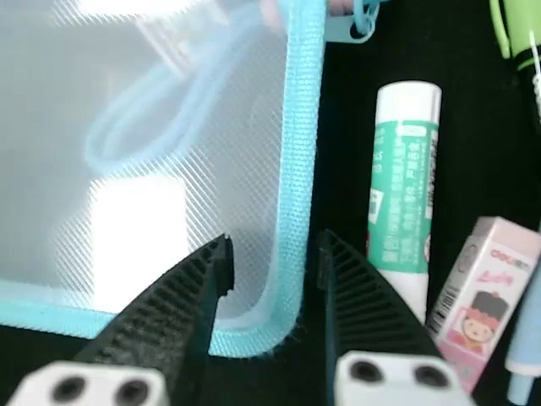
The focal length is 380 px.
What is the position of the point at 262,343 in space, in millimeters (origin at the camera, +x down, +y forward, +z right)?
(51, 133, -1)

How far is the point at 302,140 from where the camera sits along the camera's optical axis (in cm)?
12.7

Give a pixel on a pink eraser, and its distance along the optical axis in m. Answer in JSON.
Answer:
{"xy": [473, 288], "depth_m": 0.114}

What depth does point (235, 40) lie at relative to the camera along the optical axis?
0.152 m

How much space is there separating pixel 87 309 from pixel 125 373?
0.095 metres

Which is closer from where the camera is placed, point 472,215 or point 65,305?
point 472,215

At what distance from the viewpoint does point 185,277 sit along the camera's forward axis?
0.107m

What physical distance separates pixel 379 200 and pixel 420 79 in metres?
0.048

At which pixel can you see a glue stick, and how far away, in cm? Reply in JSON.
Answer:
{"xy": [401, 187], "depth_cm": 11.9}

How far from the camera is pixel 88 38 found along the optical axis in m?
0.167

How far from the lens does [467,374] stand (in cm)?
11.4

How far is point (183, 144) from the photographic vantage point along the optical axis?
0.509 ft

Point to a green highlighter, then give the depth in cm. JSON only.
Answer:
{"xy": [516, 25], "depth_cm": 12.0}

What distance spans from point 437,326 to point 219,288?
2.70 inches

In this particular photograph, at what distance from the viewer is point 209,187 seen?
15.2 cm

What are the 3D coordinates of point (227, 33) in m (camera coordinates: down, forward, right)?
(-0.065, 0.153, -0.015)

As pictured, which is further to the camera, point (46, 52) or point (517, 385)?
point (46, 52)

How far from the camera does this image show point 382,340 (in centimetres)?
8.7

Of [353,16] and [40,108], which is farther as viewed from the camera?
[40,108]
